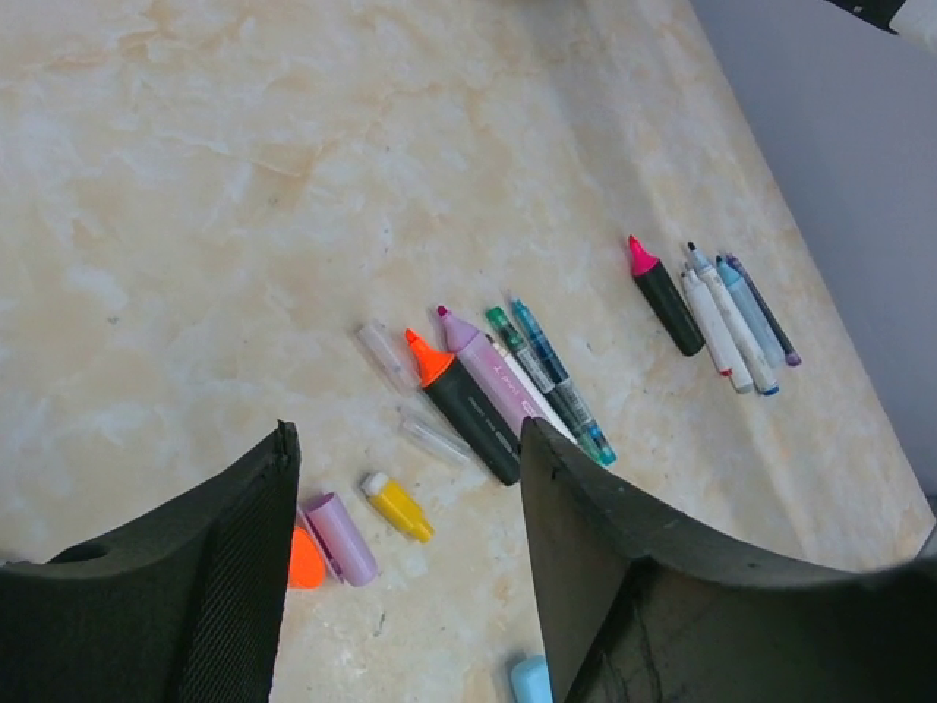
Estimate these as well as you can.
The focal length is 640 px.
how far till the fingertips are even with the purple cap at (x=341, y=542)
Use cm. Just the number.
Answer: 2.9
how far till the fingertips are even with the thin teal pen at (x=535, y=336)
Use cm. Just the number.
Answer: 17.4
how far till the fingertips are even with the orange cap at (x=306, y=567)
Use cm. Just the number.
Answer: 1.4
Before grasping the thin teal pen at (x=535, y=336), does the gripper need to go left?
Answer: nope
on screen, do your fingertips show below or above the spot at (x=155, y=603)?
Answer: above
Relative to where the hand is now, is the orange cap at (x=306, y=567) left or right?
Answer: left
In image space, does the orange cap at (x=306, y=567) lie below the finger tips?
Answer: yep
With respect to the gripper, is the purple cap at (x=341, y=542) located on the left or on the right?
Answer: left
